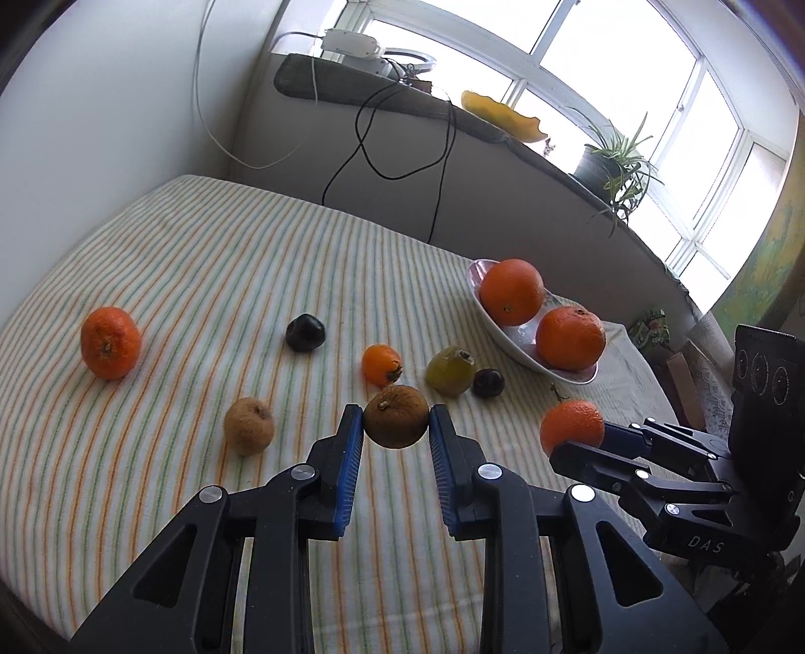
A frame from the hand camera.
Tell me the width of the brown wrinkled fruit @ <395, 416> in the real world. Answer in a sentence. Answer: Measured across, the brown wrinkled fruit @ <395, 416> comes to 2.5cm.
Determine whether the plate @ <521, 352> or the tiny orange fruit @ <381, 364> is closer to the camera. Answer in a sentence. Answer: Checking the plate @ <521, 352> against the tiny orange fruit @ <381, 364>, the one with less depth is the tiny orange fruit.
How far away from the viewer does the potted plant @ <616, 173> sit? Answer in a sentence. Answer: From the lens, the potted plant @ <616, 173> is about 46.7cm away.
